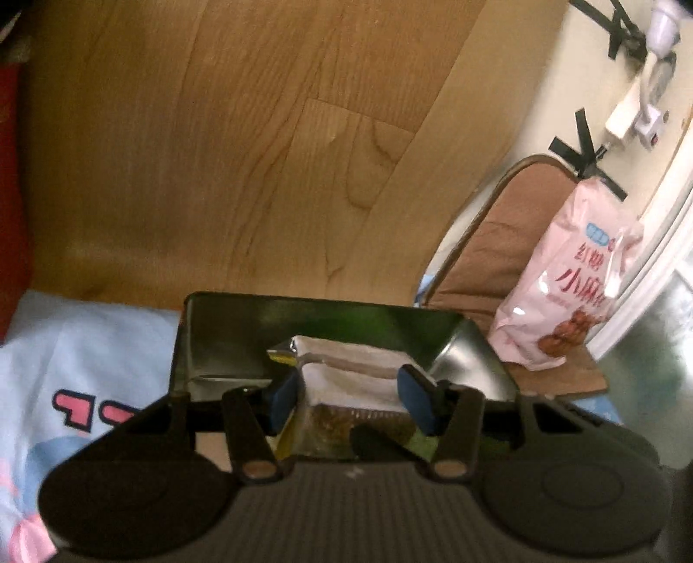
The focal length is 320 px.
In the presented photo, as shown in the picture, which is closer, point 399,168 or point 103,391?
point 103,391

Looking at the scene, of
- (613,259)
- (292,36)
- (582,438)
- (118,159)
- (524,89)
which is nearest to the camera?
(582,438)

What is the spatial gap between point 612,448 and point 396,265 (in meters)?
0.300

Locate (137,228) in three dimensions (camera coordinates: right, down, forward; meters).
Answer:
(-0.180, -0.058, 0.220)

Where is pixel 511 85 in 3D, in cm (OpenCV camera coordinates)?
(12.9, -17.5, 19.9)

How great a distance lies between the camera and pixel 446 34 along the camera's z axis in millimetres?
166

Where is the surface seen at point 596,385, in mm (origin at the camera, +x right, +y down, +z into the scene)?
(372, 134, 380)

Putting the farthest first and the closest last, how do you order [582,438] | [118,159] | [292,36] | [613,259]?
[613,259] → [118,159] → [292,36] → [582,438]

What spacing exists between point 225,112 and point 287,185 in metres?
0.078

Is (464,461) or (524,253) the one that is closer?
(464,461)

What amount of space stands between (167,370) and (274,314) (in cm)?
10.3

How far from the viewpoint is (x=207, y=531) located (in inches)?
1.56

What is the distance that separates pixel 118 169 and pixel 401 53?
0.224 m

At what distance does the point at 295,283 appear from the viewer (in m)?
0.325

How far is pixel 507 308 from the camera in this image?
0.334m

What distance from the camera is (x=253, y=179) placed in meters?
0.229

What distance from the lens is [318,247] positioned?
29.9 centimetres

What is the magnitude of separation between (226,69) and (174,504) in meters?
0.228

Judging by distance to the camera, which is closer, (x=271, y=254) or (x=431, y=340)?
(x=431, y=340)

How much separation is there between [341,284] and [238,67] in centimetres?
23.5

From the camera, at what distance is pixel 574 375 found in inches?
14.83

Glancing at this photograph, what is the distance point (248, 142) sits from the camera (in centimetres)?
20.5

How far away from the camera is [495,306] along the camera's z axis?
1.287ft
